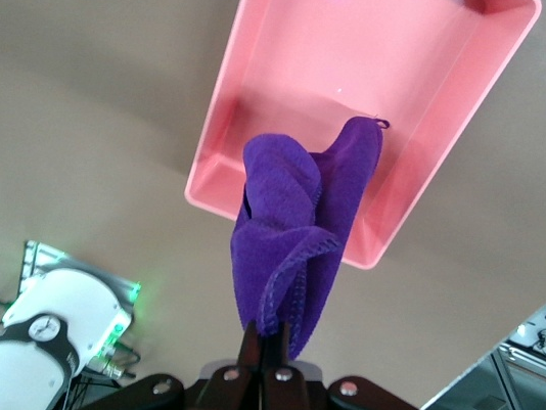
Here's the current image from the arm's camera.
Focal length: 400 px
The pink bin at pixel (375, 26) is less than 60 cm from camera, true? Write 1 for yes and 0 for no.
1

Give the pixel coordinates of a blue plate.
The camera can't see the blue plate from here.

